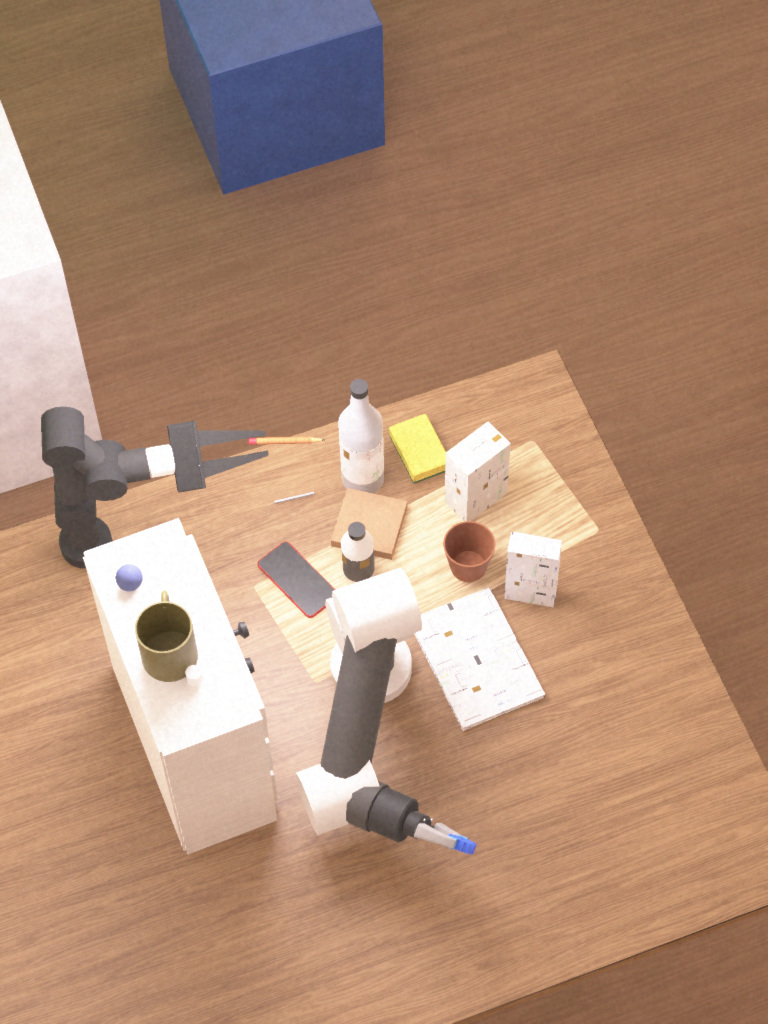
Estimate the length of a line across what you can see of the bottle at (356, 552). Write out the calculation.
Physical size: about 5.3 cm
Opposite edges: (342, 553), (373, 552)
Size in the image = sqrt((373 - 342)^2 + (553 - 552)^2) = 31 px
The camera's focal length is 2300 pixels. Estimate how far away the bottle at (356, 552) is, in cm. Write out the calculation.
Distance = focal length * physical size / size in the image = 2300 * 5.3 / 31 = 393.2 cm
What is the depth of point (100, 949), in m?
3.671
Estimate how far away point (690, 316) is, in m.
5.315
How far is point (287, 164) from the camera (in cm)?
549.4
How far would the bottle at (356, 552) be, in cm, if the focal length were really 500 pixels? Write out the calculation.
Distance = focal length * physical size / size in the image = 500 * 5.3 / 31 = 85.5 cm
